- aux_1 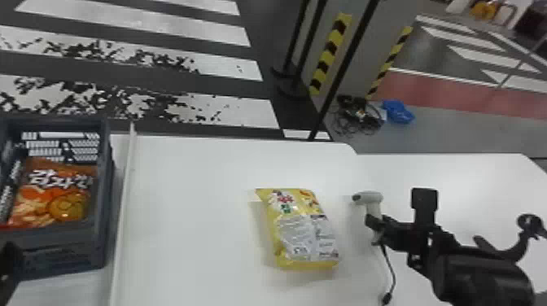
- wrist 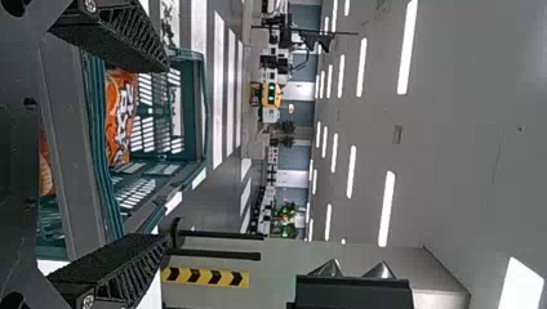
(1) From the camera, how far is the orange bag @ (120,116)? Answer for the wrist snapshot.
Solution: Approximately 0.38 meters
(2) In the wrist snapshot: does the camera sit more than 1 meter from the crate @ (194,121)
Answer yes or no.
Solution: No
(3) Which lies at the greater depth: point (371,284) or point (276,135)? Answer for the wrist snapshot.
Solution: Point (276,135)
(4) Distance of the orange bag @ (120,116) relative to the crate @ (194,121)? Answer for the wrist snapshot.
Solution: Approximately 0.13 meters
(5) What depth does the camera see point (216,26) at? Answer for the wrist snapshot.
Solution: Approximately 3.85 meters
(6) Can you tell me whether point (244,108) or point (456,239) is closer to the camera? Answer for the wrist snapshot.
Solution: Point (456,239)
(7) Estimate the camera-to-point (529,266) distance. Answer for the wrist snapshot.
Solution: Approximately 1.82 meters
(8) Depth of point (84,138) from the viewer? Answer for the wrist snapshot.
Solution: Approximately 0.22 meters
